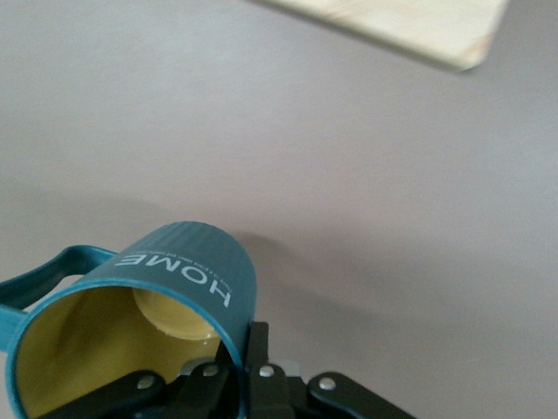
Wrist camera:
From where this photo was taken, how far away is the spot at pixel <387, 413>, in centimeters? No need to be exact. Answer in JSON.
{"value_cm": 10}
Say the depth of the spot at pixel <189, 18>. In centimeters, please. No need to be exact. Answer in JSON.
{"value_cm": 26}
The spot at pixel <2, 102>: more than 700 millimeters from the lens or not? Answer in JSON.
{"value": false}
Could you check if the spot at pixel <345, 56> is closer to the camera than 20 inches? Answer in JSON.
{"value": true}
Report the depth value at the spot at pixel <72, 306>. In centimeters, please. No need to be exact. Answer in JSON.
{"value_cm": 15}
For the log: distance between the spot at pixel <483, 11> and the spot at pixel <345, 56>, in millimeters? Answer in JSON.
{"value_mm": 93}
